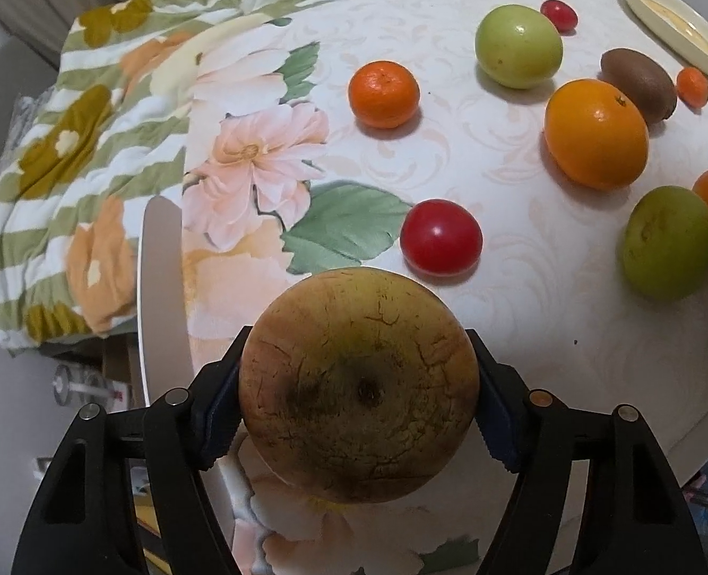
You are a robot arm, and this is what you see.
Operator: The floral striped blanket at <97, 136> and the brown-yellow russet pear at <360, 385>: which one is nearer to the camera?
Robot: The nearer one is the brown-yellow russet pear.
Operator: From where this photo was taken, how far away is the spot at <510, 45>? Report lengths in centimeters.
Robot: Depth: 12.1 centimeters.
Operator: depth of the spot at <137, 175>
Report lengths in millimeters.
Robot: Around 446 millimeters.
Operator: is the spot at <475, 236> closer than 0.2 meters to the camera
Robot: yes
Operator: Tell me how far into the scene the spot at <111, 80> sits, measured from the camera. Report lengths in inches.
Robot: Around 19.5 inches.
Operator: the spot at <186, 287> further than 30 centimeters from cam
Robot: no
